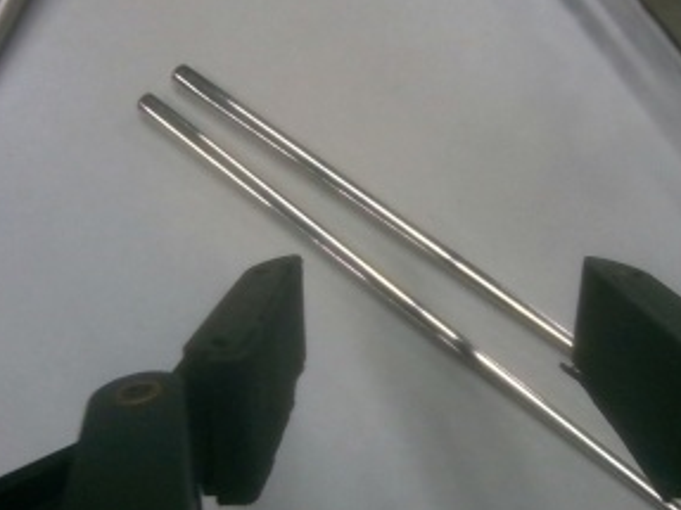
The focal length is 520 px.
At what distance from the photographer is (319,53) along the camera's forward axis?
0.178 metres

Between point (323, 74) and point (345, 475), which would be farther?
point (323, 74)

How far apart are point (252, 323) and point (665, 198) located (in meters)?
0.150

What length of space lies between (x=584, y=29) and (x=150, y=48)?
152mm

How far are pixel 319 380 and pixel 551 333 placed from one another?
0.072 metres

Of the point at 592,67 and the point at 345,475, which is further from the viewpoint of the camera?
the point at 592,67

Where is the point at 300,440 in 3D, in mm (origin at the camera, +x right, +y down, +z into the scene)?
(-11, 52, 148)

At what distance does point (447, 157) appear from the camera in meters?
0.167

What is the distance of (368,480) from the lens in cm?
14.4

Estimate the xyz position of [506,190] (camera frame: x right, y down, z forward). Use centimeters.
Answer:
(5.4, -2.1, 16.4)

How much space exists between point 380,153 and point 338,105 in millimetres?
22

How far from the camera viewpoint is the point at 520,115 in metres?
0.170

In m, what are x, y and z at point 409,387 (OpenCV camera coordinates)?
(0.020, 0.039, 0.150)

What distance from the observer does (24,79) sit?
178 mm

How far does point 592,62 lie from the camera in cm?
17.4

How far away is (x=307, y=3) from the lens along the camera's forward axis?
183 millimetres

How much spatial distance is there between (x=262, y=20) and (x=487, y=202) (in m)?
0.100

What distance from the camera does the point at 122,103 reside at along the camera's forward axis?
17.5cm

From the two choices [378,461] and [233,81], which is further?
[233,81]

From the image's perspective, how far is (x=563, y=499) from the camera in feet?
0.461

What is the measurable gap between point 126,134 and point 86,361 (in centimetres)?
7.2
